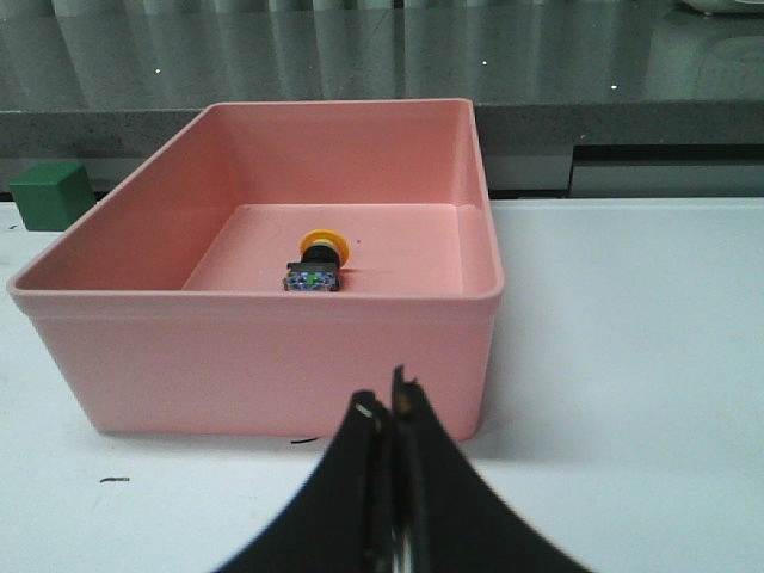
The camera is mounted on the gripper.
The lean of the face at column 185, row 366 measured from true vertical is 3 degrees.
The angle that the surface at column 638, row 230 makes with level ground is 0 degrees.
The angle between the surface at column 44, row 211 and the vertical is 0 degrees.
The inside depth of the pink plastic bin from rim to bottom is 3.8 in.
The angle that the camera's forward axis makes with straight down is 57 degrees.
